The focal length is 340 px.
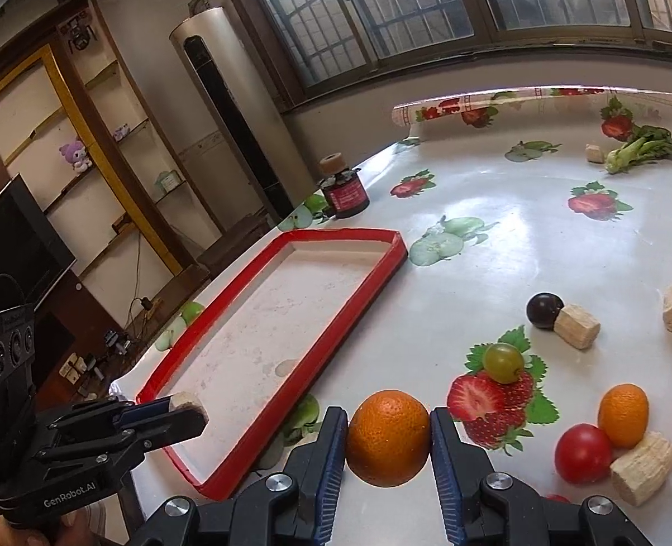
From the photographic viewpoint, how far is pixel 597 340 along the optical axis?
181 millimetres

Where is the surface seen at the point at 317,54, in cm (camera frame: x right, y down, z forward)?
(-17.0, -142.4, 191.2)

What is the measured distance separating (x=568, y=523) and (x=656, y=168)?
1.573 ft

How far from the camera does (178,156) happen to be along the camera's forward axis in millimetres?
1842

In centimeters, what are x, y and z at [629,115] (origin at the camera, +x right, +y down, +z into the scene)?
(44.8, -28.6, 36.2)

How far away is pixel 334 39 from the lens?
69.21 inches

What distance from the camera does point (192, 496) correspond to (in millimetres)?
226

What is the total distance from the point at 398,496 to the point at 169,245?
216.2cm

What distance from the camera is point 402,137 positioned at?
1.671 m

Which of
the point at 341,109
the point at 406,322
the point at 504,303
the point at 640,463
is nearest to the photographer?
the point at 640,463

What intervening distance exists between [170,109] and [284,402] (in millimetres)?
2290

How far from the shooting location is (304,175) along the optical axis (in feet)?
7.064

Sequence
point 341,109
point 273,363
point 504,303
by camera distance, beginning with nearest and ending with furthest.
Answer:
point 504,303, point 273,363, point 341,109

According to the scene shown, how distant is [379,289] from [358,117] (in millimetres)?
1692

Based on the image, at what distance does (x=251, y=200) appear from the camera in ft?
7.561

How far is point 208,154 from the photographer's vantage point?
2.124 meters

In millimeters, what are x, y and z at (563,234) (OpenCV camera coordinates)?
(213, -45, 276)

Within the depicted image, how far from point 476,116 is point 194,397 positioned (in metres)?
0.635

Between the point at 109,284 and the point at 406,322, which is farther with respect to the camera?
the point at 109,284

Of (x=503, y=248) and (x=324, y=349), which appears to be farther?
(x=503, y=248)

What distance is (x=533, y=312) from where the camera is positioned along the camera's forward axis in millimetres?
207

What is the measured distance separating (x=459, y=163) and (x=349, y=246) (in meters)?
0.241

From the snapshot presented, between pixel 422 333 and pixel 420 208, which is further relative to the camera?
pixel 420 208
